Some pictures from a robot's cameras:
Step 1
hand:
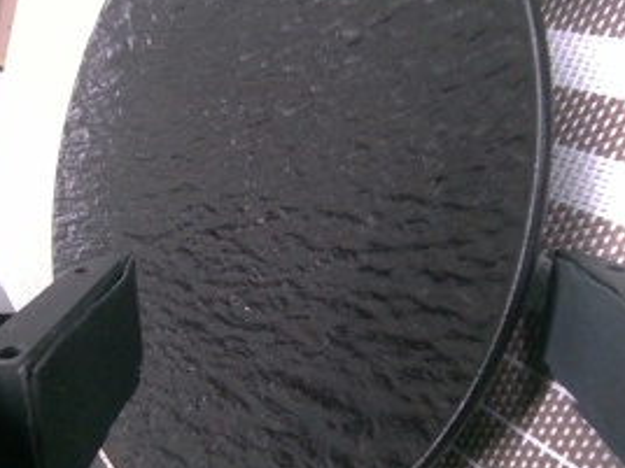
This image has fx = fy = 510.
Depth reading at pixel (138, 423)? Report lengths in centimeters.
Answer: 17.6
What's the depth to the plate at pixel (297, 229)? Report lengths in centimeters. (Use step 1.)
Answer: 14.4
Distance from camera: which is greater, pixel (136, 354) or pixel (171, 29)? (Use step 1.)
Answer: pixel (171, 29)
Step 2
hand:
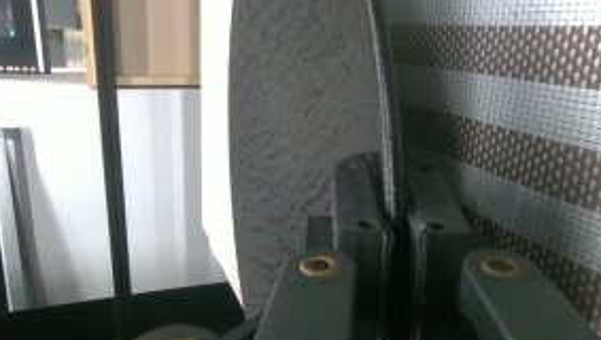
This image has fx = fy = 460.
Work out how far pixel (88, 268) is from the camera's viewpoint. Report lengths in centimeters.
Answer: 141.0
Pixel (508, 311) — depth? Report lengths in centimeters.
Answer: 6.0
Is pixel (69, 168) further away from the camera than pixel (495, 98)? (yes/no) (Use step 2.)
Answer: yes
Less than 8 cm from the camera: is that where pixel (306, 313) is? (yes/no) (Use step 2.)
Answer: yes
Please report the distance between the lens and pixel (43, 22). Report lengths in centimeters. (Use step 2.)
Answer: 161.5
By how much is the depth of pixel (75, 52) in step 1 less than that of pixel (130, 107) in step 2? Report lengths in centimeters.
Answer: 110.4
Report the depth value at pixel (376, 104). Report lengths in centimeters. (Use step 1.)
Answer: 12.7
